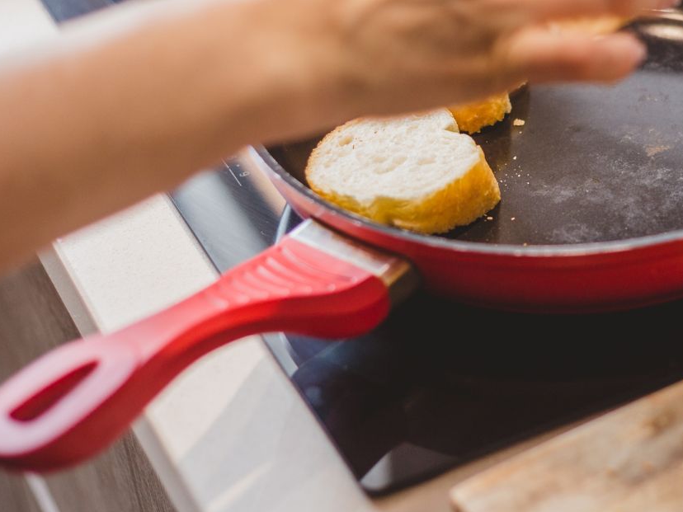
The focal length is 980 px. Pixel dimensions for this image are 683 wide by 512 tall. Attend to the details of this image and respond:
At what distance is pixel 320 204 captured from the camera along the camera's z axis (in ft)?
2.04

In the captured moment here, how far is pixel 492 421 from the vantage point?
576 millimetres

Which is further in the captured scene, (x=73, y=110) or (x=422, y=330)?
(x=422, y=330)

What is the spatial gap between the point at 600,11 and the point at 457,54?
0.09 m

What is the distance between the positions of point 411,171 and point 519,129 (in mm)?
155

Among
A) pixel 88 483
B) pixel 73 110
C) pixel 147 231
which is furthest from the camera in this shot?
pixel 88 483

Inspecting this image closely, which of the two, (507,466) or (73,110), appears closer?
(73,110)

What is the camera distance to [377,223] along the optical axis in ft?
2.01

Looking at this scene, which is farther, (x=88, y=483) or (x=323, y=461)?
(x=88, y=483)

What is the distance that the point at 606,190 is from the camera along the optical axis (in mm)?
732

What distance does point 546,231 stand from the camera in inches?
27.7

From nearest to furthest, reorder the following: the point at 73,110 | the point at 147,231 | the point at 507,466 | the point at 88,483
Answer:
1. the point at 73,110
2. the point at 507,466
3. the point at 147,231
4. the point at 88,483

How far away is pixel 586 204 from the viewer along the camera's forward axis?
2.37 ft

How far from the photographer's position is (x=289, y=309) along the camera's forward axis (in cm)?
57

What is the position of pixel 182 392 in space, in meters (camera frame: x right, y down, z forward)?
(-0.10, 0.09, 0.63)

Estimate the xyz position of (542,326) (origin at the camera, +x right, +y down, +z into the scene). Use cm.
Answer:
(13, 5, 64)

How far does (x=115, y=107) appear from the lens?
434mm

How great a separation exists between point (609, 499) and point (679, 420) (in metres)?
0.07

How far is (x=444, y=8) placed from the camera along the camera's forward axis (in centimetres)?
48

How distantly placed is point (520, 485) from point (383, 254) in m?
0.17

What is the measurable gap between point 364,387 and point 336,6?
250 millimetres

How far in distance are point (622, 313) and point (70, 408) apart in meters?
0.35

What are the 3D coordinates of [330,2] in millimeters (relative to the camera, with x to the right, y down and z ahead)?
(-5, -119, 458)
